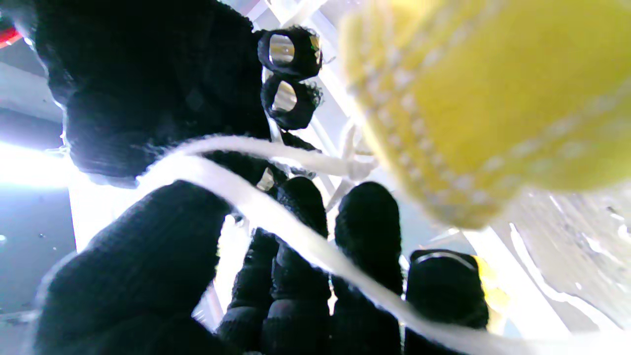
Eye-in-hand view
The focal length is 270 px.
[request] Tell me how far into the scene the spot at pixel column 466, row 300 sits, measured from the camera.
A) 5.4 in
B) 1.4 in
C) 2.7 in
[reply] C
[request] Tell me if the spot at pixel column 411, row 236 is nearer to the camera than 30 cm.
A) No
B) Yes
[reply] A
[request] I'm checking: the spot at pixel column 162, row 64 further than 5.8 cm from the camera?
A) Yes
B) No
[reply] A
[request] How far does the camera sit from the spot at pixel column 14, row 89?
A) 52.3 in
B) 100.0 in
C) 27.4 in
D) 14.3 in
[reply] B
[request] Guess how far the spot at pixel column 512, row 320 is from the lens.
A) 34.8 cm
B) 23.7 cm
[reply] A
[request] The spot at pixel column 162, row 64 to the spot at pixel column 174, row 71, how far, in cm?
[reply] 0.5 cm.
